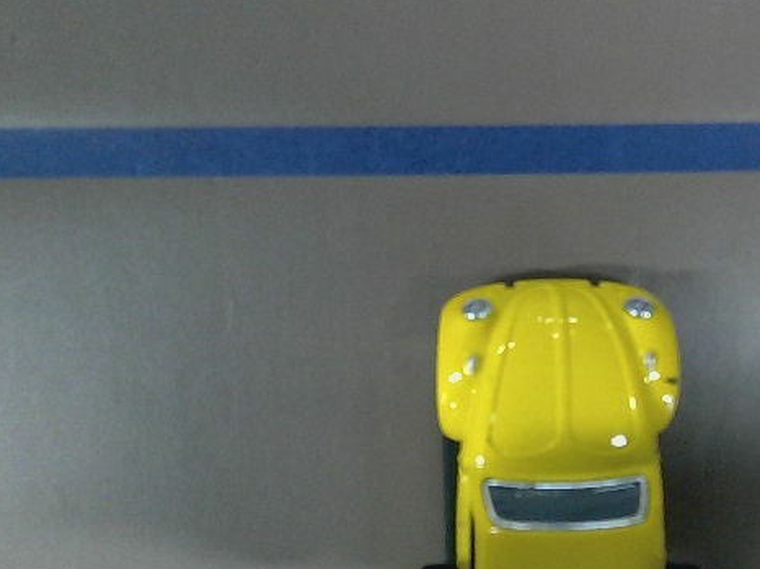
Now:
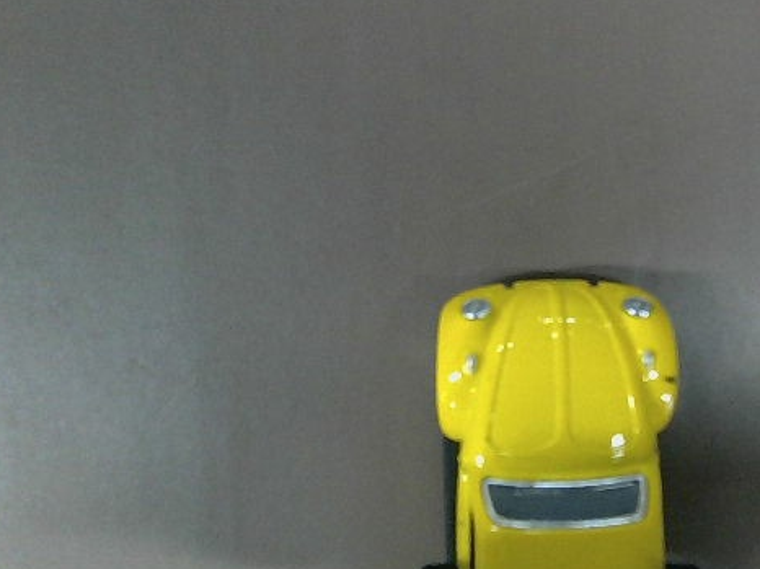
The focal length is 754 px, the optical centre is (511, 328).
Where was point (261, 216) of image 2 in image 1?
[255, 411]
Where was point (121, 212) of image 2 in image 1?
[118, 408]
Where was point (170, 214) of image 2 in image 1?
[166, 410]
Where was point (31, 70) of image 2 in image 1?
[30, 275]
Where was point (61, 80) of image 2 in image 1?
[59, 284]
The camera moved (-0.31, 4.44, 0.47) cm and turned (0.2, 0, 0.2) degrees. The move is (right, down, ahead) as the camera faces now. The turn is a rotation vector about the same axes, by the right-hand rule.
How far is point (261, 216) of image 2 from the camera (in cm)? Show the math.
Same point in image 1: (255, 411)
Lens distortion: small
Without the rotation = (255, 411) rotated by (-0.2, 0, -0.2) degrees = (255, 415)
Parallax in y = 415 - 216 = 199 px
Pixels from centre = 415 - 328 = 87 px
Depth = (focal length × move down - pixels from centre × move ahead) / parallax = (754 × 4.44 - 87 × 0.47) / 199 = (3347.76 - 40.89) / 199 = 3306.87 / 199 = 16.6 cm
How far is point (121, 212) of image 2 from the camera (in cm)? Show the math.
Same point in image 1: (118, 408)
Lens distortion: small
Without the rotation = (118, 408) rotated by (-0.2, 0, -0.2) degrees = (118, 412)
Parallax in y = 412 - 212 = 200 px
Pixels from centre = 412 - 328 = 84 px
Depth = (focal length × move down - pixels from centre × move ahead) / parallax = (754 × 4.44 - 84 × 0.47) / 200 = (3347.76 - 39.48) / 200 = 3308.28 / 200 = 16.5 cm
